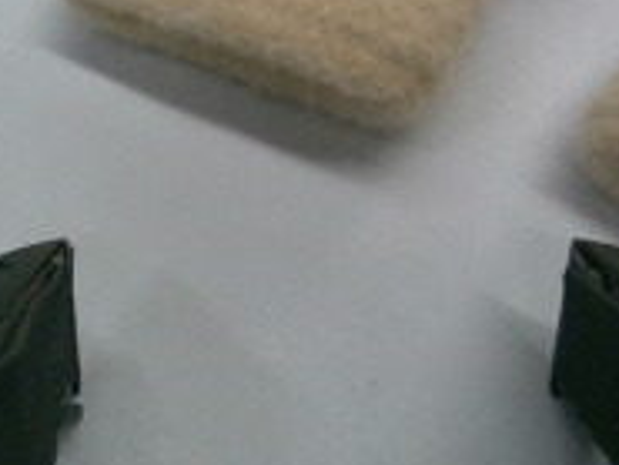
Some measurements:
Q1. I'm trying to figure out if point 306,322 or point 51,362 is closer to the camera. Which?
A1. Point 51,362.

Q2. Point 229,322 is how far from the camera?
A2. 11.0 cm.

Q3. how far point 51,362 from point 5,352
A3. 1.3 cm.

